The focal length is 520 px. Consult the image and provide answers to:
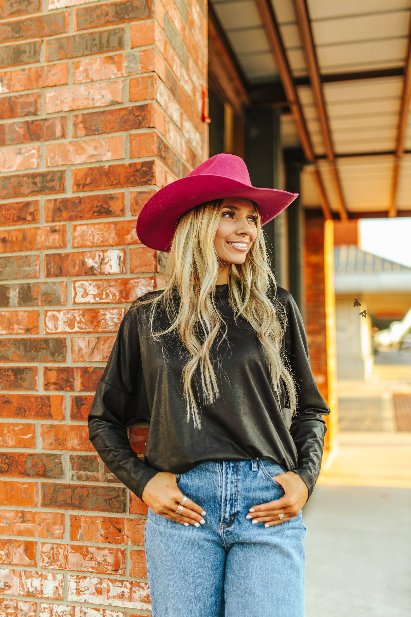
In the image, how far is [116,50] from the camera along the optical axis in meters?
1.83

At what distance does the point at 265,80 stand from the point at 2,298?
2.90 meters

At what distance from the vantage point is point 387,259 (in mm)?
5211

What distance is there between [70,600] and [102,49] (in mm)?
1946

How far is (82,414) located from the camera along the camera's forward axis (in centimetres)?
180

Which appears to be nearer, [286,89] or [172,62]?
[172,62]

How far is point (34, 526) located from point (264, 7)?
110 inches

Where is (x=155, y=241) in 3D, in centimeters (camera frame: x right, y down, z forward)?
(-17, -22, 171)

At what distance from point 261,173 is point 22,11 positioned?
232 cm

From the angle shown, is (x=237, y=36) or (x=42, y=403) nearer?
(x=42, y=403)

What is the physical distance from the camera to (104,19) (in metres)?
1.84

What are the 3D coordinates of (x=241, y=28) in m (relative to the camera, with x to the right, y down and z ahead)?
(0.23, -1.80, 3.31)

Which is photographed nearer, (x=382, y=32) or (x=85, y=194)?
(x=85, y=194)

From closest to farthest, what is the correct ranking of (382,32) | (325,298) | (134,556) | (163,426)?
(163,426) → (134,556) → (382,32) → (325,298)

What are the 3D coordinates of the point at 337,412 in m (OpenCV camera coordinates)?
(2.99, 2.34, 11.65)

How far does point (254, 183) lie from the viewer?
3.95 meters

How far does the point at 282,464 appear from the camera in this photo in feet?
4.60

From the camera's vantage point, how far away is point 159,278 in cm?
181

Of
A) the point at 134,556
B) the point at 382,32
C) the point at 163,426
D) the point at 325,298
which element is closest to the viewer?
the point at 163,426

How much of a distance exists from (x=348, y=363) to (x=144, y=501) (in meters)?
15.1

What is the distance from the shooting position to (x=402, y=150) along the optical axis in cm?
489

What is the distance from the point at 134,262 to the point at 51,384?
1.72 ft

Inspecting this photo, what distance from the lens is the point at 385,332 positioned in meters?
4.40
